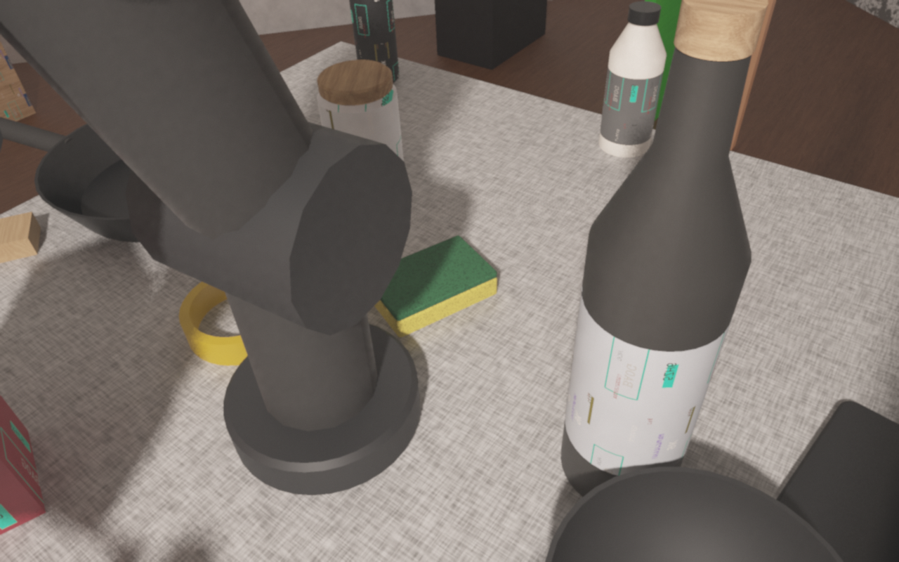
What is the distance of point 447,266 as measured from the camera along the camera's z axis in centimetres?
56.3

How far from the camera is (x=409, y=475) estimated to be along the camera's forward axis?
44.5cm

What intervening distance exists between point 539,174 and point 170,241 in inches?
17.61

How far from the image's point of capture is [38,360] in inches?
21.09

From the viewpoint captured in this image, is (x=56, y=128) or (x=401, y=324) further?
(x=56, y=128)

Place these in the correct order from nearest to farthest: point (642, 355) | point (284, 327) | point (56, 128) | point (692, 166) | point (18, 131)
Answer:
point (692, 166) < point (642, 355) < point (284, 327) < point (18, 131) < point (56, 128)

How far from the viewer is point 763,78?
2767 millimetres

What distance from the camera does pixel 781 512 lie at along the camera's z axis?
355mm

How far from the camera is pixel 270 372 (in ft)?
1.31

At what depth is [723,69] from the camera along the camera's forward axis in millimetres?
250

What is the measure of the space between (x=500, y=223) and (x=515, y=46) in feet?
8.42

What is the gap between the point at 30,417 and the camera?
0.49 m

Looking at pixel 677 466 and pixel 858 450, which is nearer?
pixel 677 466

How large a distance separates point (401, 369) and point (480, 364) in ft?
0.24

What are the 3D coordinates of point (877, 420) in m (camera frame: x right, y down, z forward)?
(0.290, 0.095, 0.454)

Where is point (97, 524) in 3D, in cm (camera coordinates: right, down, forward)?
(-22.5, 15.5, 42.7)

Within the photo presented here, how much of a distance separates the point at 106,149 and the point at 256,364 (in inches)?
18.61
